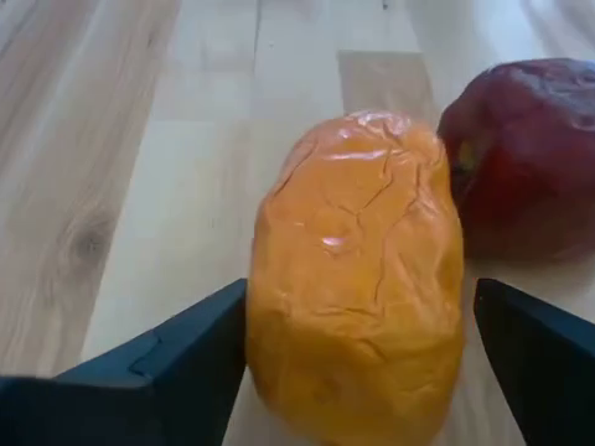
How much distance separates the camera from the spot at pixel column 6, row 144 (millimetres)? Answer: 173 mm
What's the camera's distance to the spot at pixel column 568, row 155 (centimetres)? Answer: 9.8 cm
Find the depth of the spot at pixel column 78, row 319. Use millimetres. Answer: 129 mm
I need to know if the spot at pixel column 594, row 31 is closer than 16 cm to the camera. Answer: no
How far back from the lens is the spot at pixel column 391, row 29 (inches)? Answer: 8.9 in
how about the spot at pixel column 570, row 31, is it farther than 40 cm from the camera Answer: no
